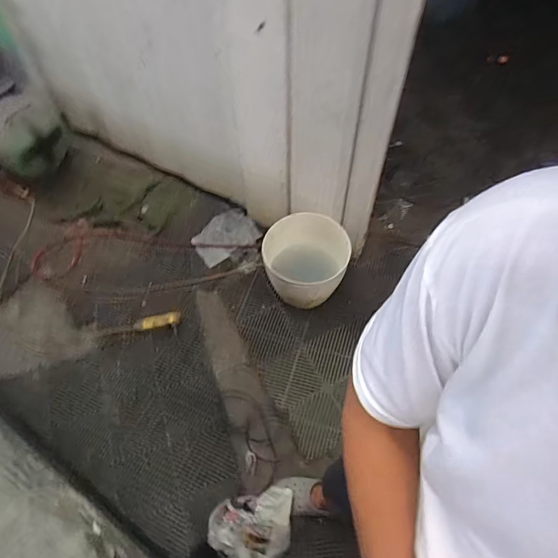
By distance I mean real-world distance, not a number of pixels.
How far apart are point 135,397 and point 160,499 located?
0.369 meters

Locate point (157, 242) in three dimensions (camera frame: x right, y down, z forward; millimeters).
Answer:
(-560, -167, 1979)

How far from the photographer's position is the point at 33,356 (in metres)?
1.753

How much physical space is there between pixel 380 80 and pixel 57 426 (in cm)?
155.6

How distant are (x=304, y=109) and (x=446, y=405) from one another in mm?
1191

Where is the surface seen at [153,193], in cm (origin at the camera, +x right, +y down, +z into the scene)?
(-63.1, -43.0, 216.8)

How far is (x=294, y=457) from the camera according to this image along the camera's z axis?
1456 mm

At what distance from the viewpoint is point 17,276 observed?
6.142ft

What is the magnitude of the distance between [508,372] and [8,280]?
2.082 m

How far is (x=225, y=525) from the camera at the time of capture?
132.0 cm

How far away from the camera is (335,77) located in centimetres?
119.6

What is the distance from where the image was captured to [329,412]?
152.1 centimetres

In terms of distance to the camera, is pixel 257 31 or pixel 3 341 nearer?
pixel 257 31

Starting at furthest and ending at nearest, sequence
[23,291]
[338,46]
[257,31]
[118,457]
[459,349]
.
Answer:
[23,291], [118,457], [257,31], [338,46], [459,349]

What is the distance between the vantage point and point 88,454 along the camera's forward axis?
1.427 meters

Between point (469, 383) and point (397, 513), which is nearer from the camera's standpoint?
point (469, 383)

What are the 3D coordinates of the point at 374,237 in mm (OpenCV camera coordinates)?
(412, -176, 1862)

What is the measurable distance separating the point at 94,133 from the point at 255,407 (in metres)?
1.698

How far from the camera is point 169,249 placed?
198.8cm

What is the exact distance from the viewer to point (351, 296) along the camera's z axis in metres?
1.768

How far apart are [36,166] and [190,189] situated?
2.342ft

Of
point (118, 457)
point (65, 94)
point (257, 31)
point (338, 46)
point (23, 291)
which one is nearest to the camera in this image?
point (338, 46)

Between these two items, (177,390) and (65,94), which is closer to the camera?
(177,390)
